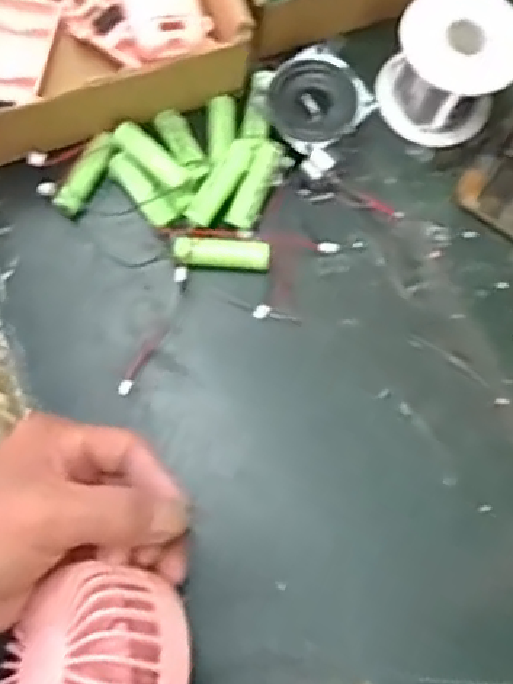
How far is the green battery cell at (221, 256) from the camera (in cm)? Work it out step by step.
Edge pixels: (172, 249), (271, 256)
Physical size ≈ 5.4 cm
Size in the image = √((271 - 172)² + (256 - 249)²) = 99 px
Focal length ≈ 830 px
Depth = focal length · physical size / size in the image = 830 · 5.4 / 99 = 45.3 cm
